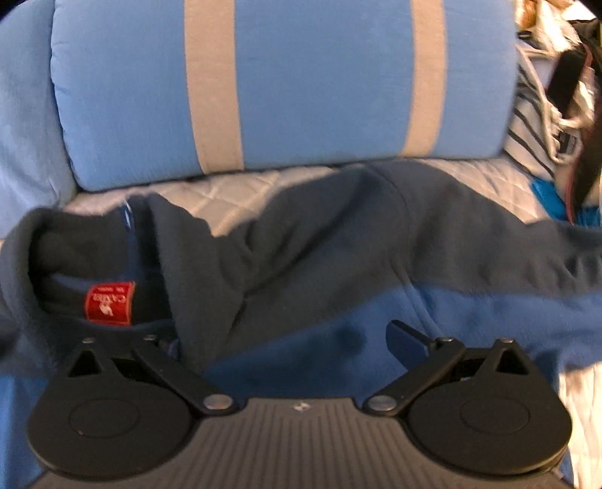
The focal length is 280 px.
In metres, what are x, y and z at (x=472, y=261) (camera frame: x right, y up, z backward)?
(0.137, -0.006, -0.195)

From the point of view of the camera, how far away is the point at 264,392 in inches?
5.77

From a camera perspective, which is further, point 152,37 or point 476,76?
point 476,76

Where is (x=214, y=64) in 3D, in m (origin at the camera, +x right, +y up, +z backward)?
(-0.079, 0.175, -0.207)

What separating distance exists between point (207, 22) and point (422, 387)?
29.6 centimetres

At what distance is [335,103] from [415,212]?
149 millimetres

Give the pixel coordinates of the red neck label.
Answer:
(109, 303)

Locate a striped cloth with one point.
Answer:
(534,124)

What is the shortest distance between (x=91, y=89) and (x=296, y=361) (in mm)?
312

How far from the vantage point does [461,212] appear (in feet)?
0.68

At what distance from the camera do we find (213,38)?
19.2 centimetres

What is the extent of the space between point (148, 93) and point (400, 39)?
0.26 m

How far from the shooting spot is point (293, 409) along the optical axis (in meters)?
0.06

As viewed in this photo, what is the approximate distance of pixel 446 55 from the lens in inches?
9.06

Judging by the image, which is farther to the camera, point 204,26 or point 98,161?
point 98,161

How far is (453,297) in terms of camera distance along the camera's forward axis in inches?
7.13

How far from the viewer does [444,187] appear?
20.6 centimetres

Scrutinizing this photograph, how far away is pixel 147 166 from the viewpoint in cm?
25.8
